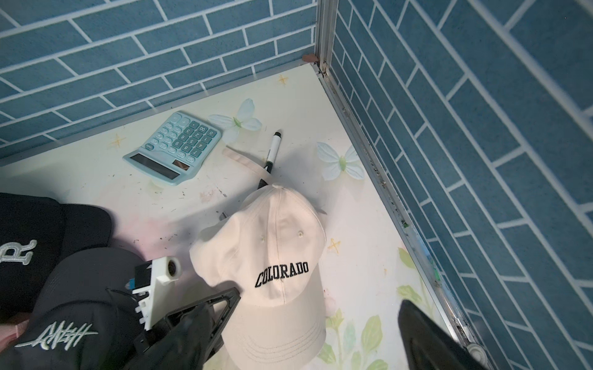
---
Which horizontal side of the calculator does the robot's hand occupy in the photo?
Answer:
right
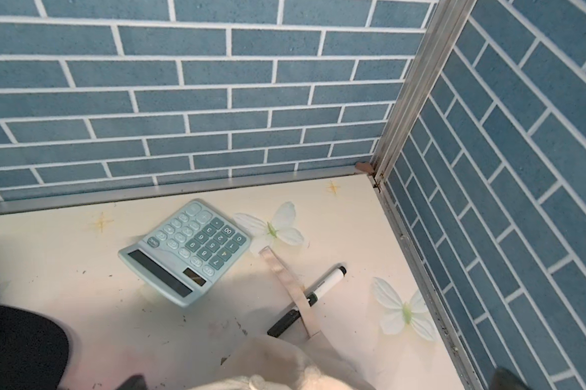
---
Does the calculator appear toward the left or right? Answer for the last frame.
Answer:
left
